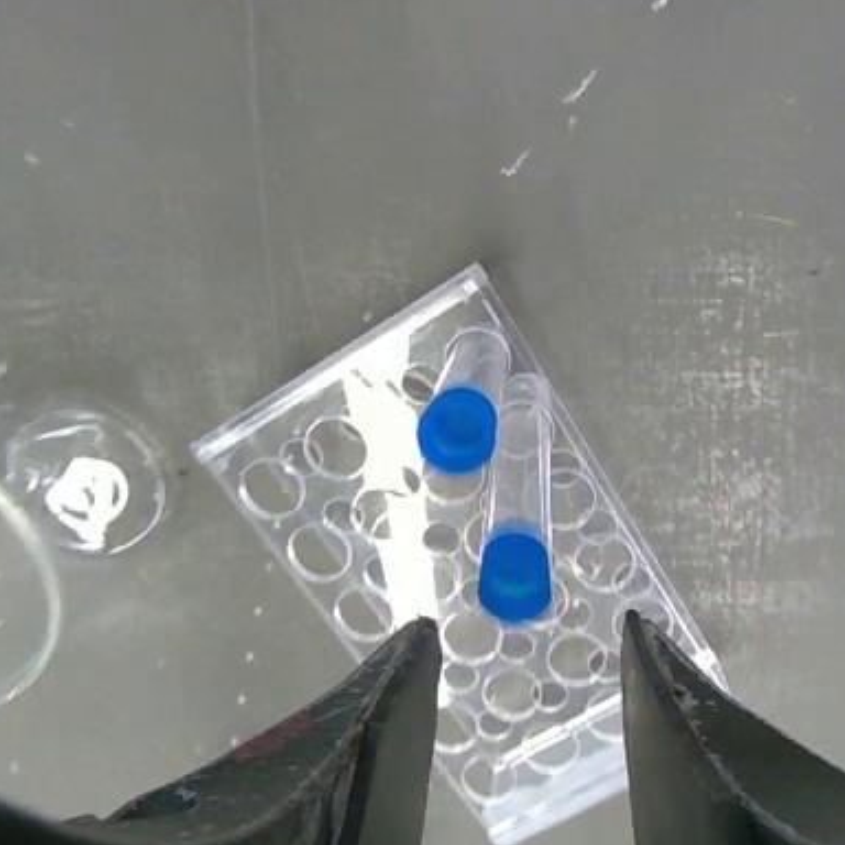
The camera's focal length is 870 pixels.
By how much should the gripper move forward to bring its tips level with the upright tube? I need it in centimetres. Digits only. 2
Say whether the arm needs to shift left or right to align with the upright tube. left
